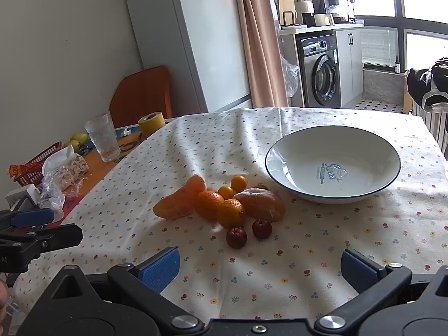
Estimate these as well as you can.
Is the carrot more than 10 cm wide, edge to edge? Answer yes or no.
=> no
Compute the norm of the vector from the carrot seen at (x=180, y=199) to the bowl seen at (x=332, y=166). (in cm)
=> 24.4 cm
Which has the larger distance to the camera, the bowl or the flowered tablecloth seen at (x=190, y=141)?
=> the flowered tablecloth
